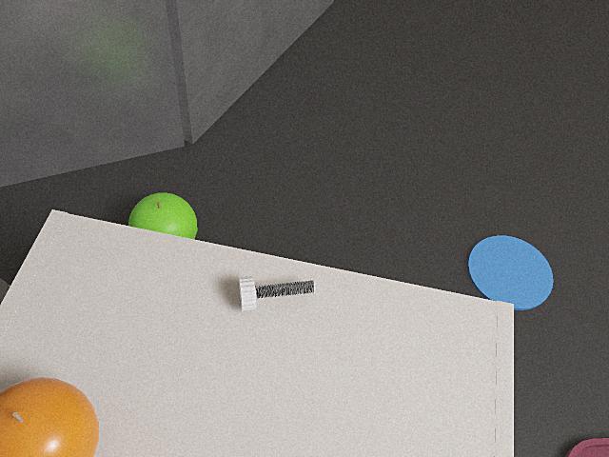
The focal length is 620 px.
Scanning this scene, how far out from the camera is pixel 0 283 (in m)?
0.530

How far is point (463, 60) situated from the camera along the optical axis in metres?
0.894

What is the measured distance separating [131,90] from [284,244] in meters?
0.234

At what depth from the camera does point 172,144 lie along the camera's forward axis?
0.754 m

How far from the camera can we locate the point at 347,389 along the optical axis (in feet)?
1.371

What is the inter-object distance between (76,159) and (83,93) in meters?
0.099

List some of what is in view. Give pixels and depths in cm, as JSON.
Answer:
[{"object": "bolt", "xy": [269, 290], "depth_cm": 44.0}, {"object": "coaster", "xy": [510, 271], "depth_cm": 68.7}]

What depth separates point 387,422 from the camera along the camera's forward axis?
16.03 inches

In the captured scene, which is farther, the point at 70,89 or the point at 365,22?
the point at 365,22

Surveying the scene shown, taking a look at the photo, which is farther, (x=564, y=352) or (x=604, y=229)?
(x=604, y=229)

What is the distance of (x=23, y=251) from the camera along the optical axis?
663 mm

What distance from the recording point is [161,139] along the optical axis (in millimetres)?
741

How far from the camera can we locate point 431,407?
1.360ft

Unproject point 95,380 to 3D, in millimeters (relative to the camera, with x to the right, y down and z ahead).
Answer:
(-138, 101, 409)

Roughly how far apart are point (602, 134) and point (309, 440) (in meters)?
0.640

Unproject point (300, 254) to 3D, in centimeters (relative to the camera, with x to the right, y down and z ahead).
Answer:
(-0.5, 2.9, 68.5)

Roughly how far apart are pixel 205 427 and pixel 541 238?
1.591 feet

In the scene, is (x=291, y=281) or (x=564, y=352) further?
(x=564, y=352)
